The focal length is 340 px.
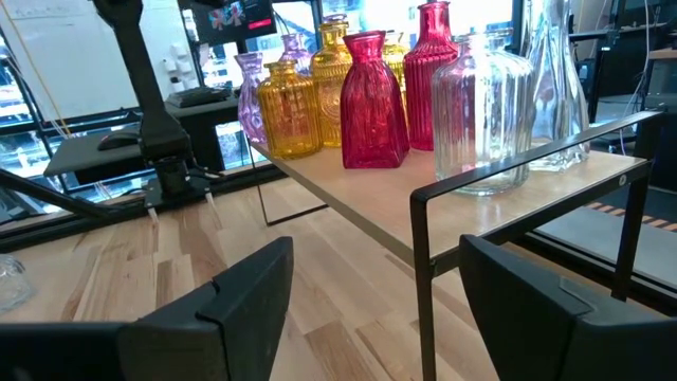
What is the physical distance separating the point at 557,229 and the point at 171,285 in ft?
1.63

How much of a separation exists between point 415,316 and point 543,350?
280 millimetres

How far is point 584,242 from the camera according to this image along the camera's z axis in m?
0.40

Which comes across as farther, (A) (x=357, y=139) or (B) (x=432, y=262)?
(A) (x=357, y=139)

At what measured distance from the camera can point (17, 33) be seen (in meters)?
2.41

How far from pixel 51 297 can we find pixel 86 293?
0.155 ft

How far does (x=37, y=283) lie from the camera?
479 millimetres

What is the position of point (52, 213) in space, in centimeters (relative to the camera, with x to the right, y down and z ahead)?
(-60.1, 4.4, 69.5)

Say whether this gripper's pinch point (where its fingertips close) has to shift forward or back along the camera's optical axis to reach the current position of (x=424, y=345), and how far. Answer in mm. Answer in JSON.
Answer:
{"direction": "forward", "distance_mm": 78}

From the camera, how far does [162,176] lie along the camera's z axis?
0.67 meters

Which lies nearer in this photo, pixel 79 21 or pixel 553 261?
pixel 553 261

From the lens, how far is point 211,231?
0.57 m

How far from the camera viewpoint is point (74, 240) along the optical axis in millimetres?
599

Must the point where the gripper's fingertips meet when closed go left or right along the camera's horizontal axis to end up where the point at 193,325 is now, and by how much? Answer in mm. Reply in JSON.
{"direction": "left", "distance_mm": 35}

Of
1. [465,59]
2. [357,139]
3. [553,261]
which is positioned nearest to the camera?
[465,59]

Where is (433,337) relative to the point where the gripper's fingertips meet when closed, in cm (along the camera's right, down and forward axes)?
(3.7, 6.0, 7.6)

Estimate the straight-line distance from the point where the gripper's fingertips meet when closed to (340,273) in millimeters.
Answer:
316

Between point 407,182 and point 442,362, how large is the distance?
15.2cm

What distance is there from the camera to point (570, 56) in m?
0.23

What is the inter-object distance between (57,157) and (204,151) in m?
0.40

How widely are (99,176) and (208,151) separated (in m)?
0.30

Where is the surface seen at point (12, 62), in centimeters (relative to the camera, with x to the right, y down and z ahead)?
(-239.2, -92.4, 244.4)

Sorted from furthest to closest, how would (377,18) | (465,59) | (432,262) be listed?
(377,18) > (465,59) > (432,262)

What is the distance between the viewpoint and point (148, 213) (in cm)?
67.6

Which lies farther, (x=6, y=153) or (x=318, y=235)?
(x=6, y=153)

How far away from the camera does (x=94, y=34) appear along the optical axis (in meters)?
2.59

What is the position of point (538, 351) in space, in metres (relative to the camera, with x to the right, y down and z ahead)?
(0.040, 0.033, 0.069)
